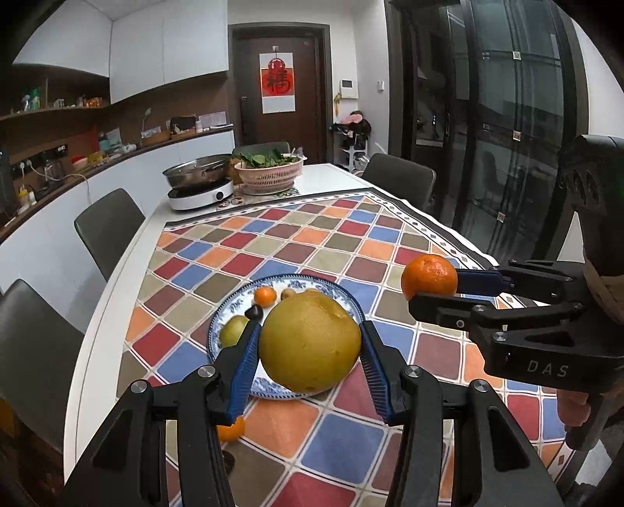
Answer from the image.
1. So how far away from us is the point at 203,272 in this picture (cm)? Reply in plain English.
The camera is separated from the point at 203,272 by 44.6 centimeters.
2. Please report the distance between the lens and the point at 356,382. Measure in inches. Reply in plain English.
Looking through the camera, the point at 356,382 is about 10.1 inches away.
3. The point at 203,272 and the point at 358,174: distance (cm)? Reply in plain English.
The point at 203,272 and the point at 358,174 sit about 189.8 centimeters from each other.
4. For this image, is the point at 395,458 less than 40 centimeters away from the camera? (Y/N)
Y
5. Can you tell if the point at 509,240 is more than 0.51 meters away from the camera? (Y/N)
Y
